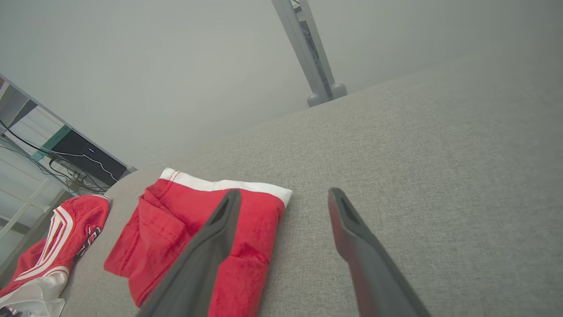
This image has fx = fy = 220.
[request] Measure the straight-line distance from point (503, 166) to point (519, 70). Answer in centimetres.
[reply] 15.1 cm
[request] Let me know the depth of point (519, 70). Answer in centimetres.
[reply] 22.9 cm
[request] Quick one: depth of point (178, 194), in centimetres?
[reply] 24.5 cm
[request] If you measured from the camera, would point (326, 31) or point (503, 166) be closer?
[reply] point (503, 166)
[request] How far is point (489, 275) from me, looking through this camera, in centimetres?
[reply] 12.7 cm
